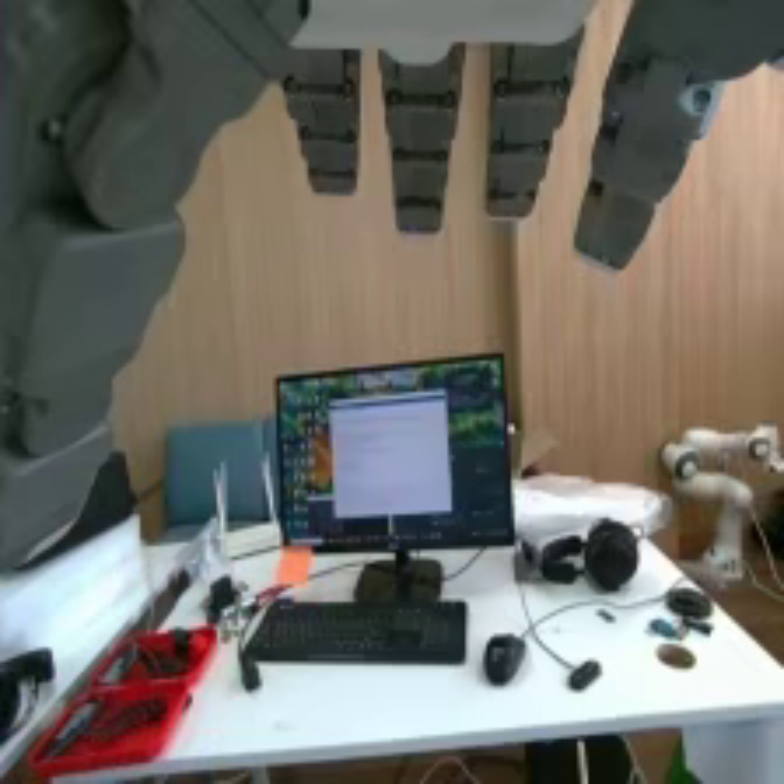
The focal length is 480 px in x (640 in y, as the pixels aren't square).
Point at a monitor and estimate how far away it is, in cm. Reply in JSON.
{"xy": [393, 460], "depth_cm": 110.6}
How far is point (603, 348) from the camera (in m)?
2.57
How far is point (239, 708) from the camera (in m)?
0.84
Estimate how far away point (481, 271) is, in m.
2.67
